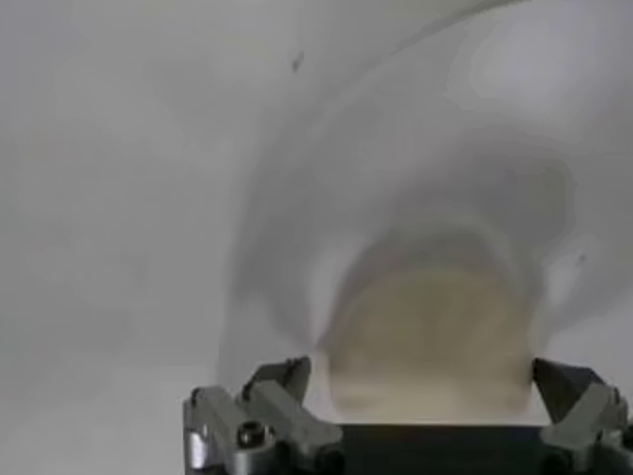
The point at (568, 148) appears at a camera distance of 9 inches.
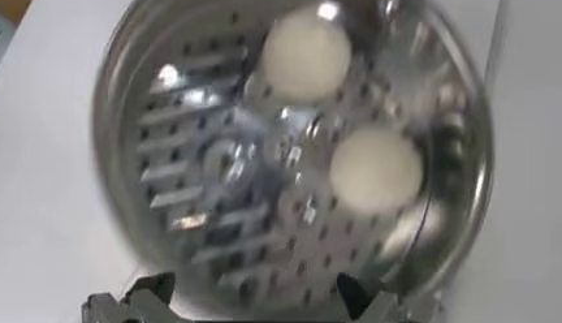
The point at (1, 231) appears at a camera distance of 17 inches.
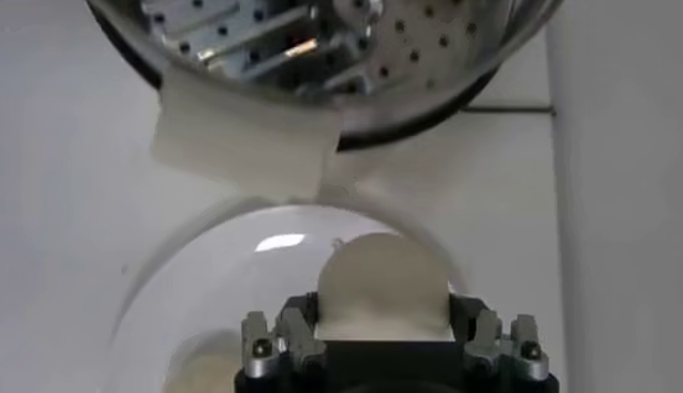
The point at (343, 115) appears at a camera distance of 8 inches.
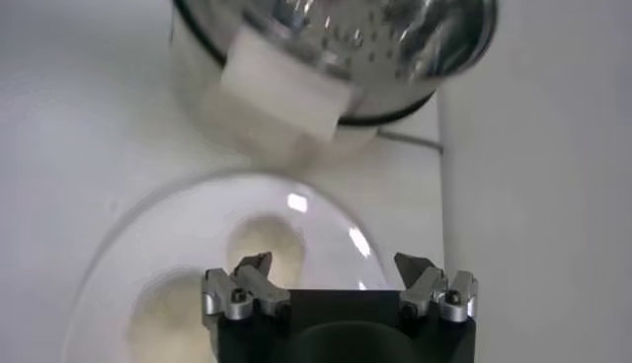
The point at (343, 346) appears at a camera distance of 5 inches.
